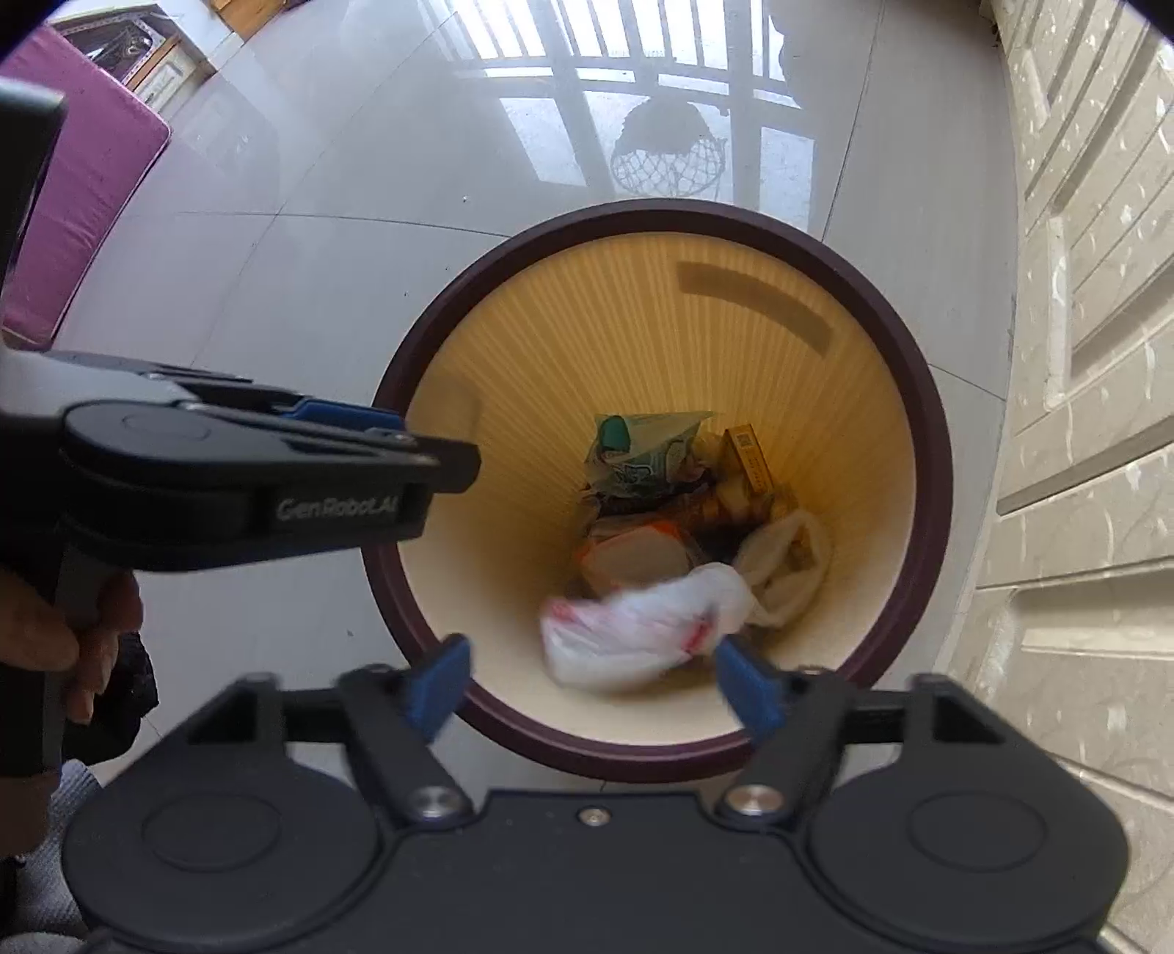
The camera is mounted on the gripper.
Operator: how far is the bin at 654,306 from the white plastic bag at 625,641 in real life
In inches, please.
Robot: Approximately 7.1 in.
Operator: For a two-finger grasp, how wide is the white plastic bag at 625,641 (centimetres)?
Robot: Approximately 4.4 cm.
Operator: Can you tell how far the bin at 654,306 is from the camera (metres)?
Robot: Approximately 0.289 m.
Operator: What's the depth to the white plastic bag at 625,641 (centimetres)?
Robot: Approximately 26.0 cm.
